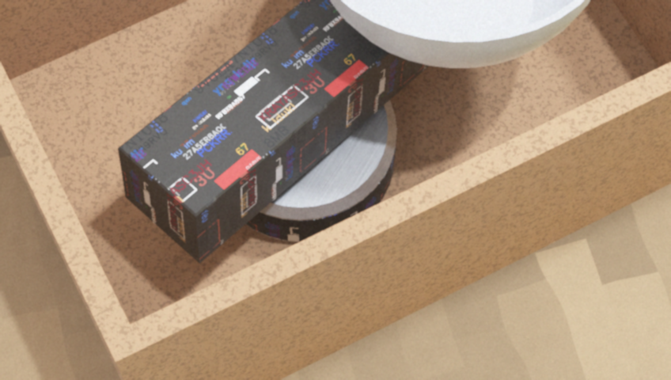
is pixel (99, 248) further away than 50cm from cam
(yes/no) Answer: yes
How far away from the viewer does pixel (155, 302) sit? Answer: About 69.2cm from the camera.
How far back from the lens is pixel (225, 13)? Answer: It's 75.0cm away.
